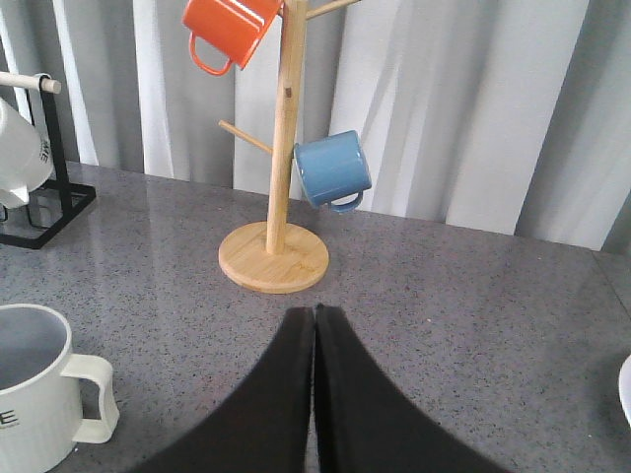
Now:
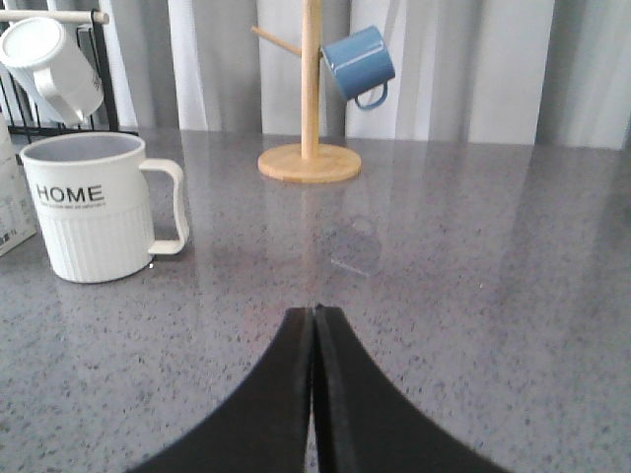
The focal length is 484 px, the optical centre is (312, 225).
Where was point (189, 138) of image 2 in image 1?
[153, 194]
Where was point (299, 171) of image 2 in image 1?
[259, 279]
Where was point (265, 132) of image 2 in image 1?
[236, 188]
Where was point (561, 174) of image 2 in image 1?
[533, 295]
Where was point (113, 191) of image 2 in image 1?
[29, 410]
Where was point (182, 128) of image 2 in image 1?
[147, 174]
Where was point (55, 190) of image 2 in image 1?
out of view
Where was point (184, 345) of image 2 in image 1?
out of view
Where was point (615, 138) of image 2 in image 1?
[597, 238]
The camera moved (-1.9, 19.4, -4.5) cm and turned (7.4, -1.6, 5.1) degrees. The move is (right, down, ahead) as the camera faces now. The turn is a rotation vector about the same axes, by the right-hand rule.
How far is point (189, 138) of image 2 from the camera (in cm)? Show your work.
Match in image 1: (153, 194)
Lens distortion: small
Without the rotation = (153, 194) rotated by (-7.4, 1.6, -5.1) degrees = (168, 270)
Shift in y = 270 - 138 = 132 px
Pixels from centre = 270 - 225 = 45 px
Depth = (focal length × move down - pixels from centre × move ahead) / shift = (484 × 19.4 - 45 × (-4.5)) / 132 = (9389.6 - (-202.5)) / 132 = 9592.1 / 132 = 72.7 cm
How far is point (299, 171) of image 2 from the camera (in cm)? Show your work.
Match in image 1: (259, 279)
Lens distortion: small
Without the rotation = (259, 279) rotated by (-7.4, 1.6, -5.1) degrees = (279, 347)
Shift in y = 347 - 171 = 176 px
Pixels from centre = 347 - 225 = 122 px
Depth = (focal length × move down - pixels from centre × move ahead) / shift = (484 × 19.4 - 122 × (-4.5)) / 176 = (9389.6 - (-549)) / 176 = 9938.6 / 176 = 56.5 cm
